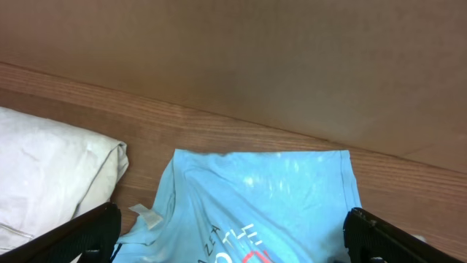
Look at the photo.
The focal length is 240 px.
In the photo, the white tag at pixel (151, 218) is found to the left of the gripper.
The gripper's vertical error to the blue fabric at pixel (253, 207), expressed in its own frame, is 22.0 centimeters down.
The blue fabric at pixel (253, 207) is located 32.3 centimeters from the end effector's fingertips.
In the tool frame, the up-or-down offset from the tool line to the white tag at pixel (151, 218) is 21.6 centimeters down.
